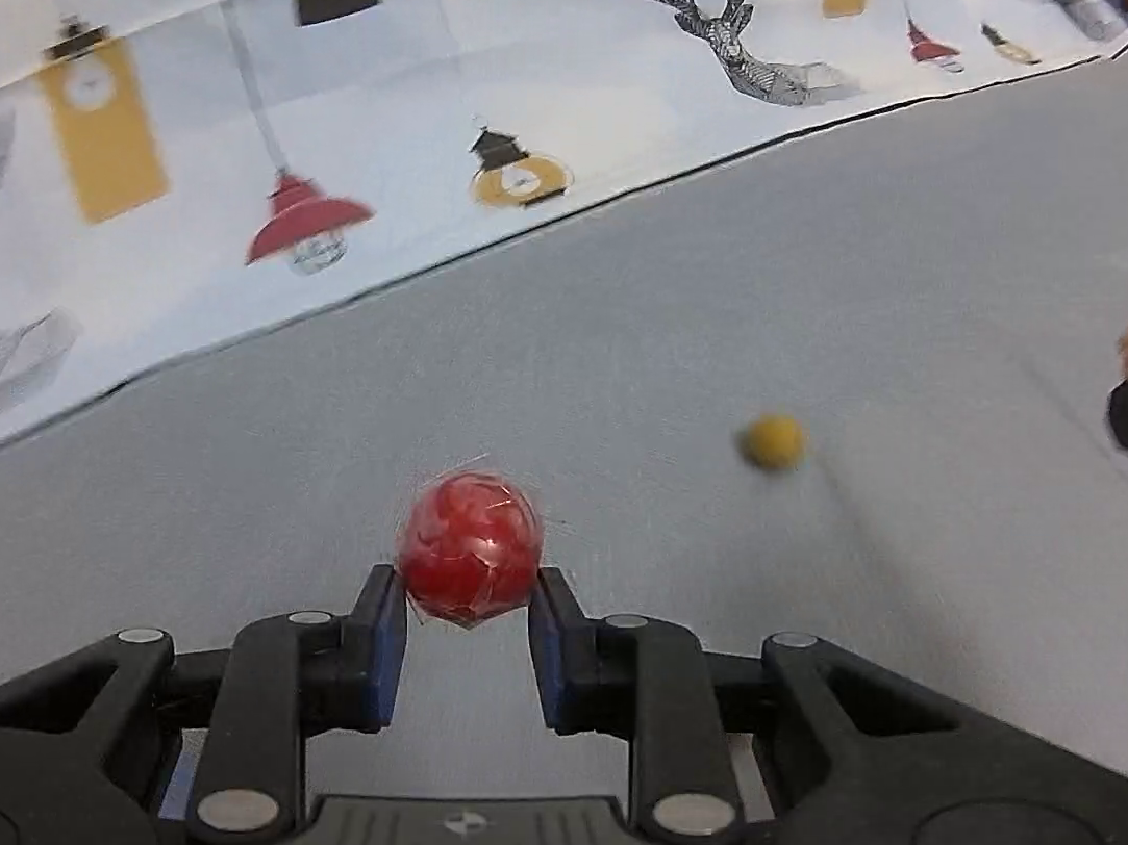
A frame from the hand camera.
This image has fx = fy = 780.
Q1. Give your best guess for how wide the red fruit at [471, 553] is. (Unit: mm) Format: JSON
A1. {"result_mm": 28}

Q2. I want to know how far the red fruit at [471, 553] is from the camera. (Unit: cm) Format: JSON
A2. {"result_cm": 14.3}

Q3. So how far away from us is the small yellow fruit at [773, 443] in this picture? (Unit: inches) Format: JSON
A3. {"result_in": 13.2}

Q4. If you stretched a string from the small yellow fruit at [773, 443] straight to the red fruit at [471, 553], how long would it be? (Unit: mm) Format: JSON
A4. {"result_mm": 238}

